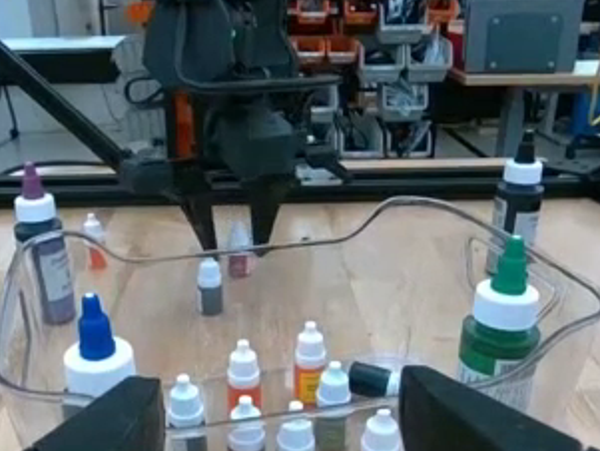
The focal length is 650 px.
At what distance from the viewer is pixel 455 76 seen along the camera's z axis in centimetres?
217.1

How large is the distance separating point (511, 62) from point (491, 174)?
152.7 centimetres

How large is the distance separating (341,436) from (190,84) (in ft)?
0.803

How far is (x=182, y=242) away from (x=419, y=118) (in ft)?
5.761

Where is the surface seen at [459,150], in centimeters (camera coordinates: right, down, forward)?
(67.5, -31.5, 294.1)

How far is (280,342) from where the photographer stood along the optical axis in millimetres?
438

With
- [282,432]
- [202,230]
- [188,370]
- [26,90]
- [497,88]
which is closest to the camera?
[282,432]

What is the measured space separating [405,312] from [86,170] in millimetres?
497

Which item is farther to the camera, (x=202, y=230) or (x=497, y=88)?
(x=497, y=88)

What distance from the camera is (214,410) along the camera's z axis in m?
0.375

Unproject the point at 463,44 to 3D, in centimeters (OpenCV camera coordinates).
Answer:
(50.8, -56.7, 219.0)

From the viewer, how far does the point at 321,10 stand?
225.5cm

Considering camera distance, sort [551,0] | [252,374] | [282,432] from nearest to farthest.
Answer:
[282,432]
[252,374]
[551,0]

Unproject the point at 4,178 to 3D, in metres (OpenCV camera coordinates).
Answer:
(-0.358, -0.057, 0.757)

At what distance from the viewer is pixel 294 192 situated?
0.732 m

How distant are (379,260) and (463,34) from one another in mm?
1898

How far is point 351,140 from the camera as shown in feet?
7.903

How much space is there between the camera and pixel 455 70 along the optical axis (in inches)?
85.84

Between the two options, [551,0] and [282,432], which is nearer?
[282,432]

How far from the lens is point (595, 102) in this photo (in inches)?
99.81

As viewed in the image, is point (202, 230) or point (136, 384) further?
point (202, 230)

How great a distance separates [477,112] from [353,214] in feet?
6.395

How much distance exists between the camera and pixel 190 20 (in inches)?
16.59
